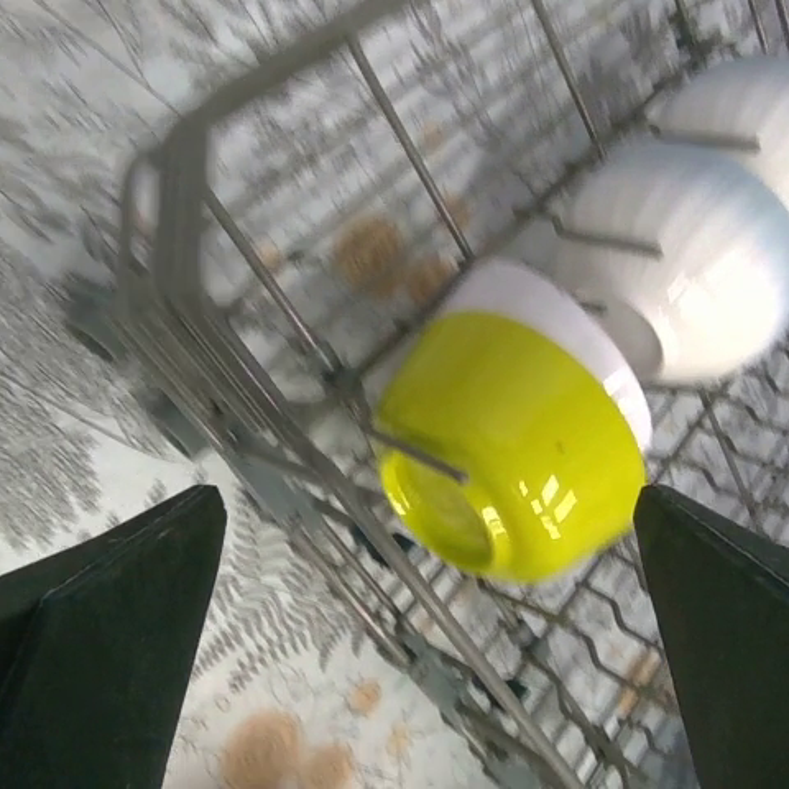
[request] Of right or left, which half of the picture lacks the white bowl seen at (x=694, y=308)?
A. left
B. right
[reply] A. left
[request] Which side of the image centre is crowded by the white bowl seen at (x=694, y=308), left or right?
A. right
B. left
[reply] A. right
